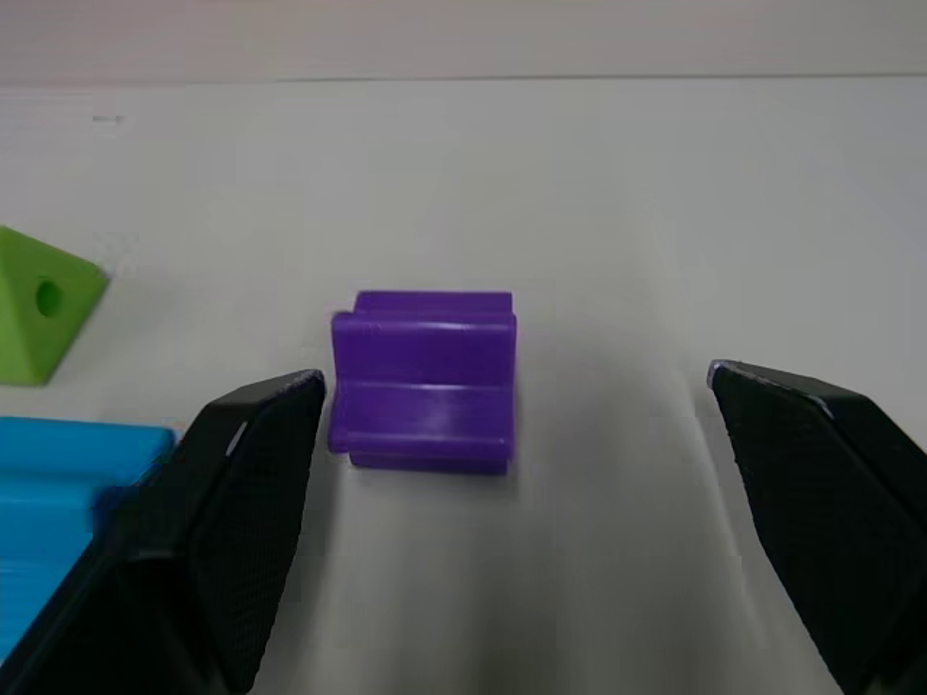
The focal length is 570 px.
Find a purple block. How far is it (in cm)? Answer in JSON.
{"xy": [423, 358], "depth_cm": 9.1}
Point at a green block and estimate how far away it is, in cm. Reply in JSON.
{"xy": [52, 288], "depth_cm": 11.6}
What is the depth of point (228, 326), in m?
0.124
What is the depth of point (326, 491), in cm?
9.8
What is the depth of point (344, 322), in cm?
9.0
